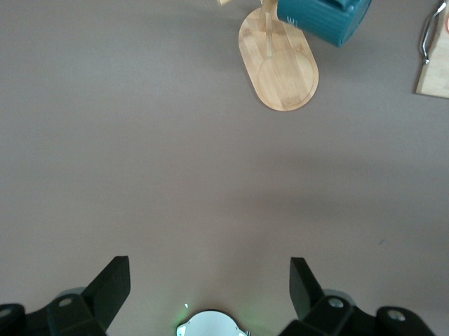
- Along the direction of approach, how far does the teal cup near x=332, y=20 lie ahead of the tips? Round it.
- Close to 19 cm.
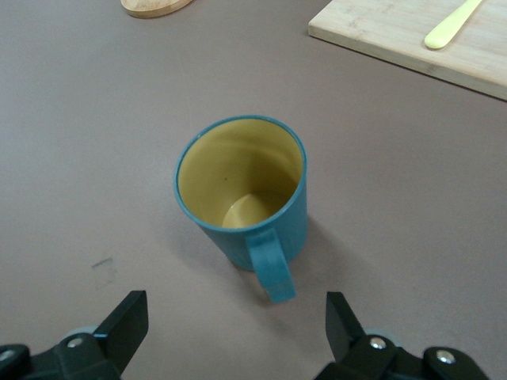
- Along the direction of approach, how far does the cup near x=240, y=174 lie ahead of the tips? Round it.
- Close to 9 cm.
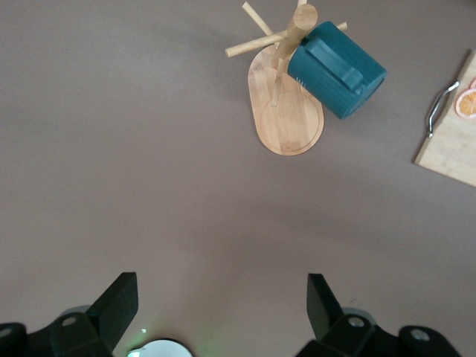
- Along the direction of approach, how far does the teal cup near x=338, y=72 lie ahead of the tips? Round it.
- Close to 18 cm.
